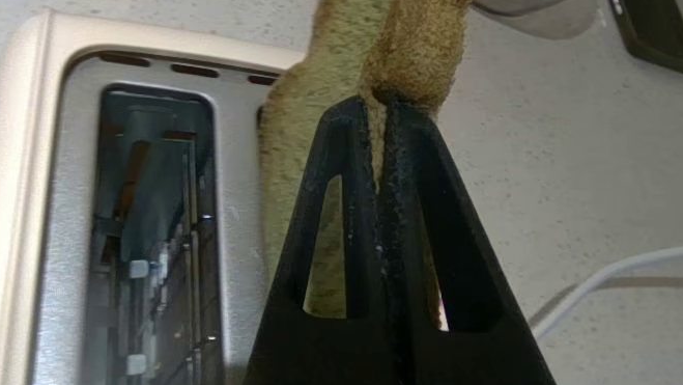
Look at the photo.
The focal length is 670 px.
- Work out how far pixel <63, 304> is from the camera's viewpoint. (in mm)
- about 146 mm
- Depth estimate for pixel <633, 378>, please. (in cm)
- about 42.9 cm
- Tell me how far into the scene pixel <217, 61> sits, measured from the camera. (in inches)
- about 7.5 in
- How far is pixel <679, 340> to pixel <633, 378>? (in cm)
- about 5.7 cm
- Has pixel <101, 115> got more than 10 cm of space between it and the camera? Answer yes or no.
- yes
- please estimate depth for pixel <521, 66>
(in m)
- about 0.528 m
